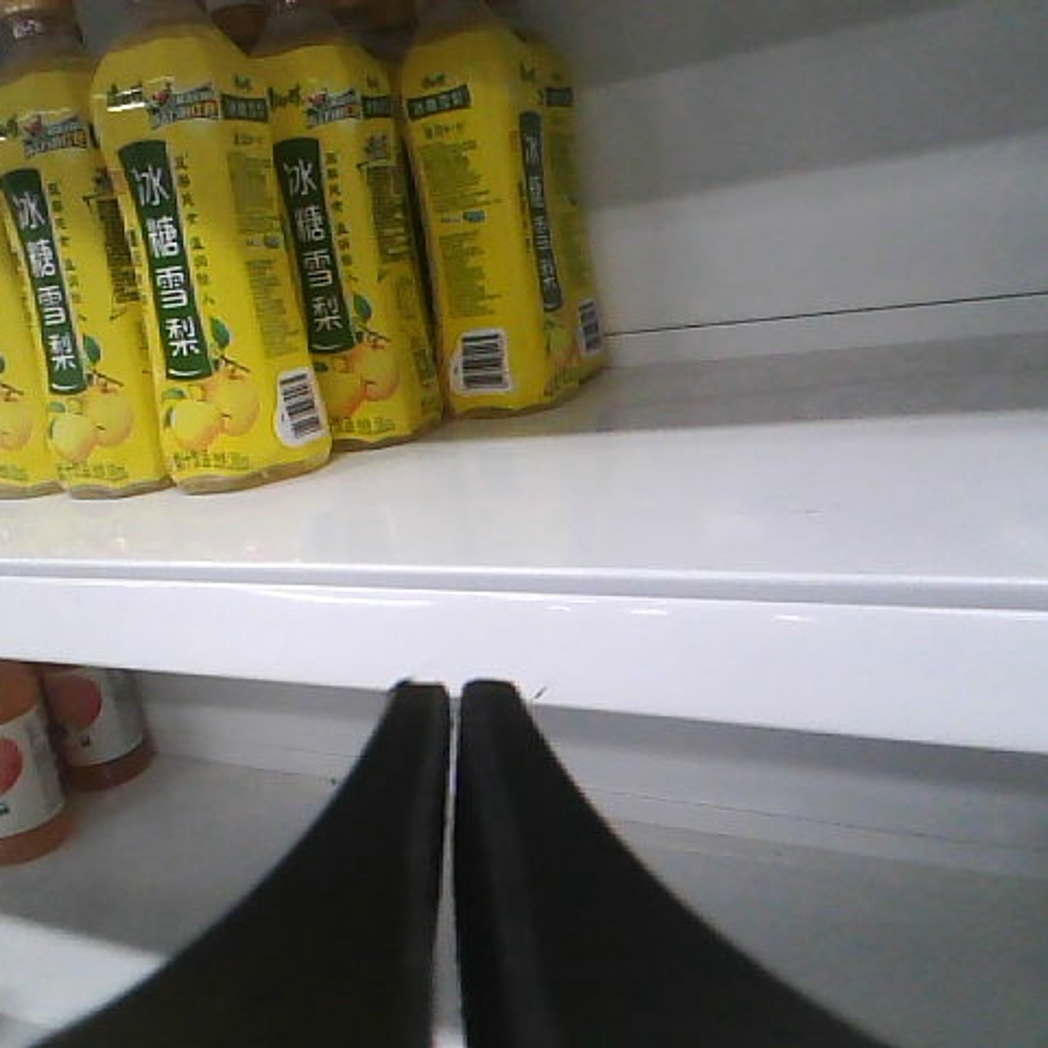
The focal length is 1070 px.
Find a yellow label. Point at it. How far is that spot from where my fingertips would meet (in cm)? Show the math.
Where the fingertips would meet: pixel (458, 755), depth: about 12.0 cm
Yellow label: pixel (177, 97), depth: about 41.5 cm
Forward = object depth - fingertip depth = 41.5 - 12.0 = 29.5 cm
Right of the fingertips: about -10.7 cm
Down from the fingertips: about -18.0 cm
Straight-line distance = sqrt(forward^2 + right^2 + down^2) = sqrt(29.5^2 + (-10.7)^2 + (-18.0)^2) = 36.2 cm
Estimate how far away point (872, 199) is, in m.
0.547
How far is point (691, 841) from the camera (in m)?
0.681
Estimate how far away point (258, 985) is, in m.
0.063
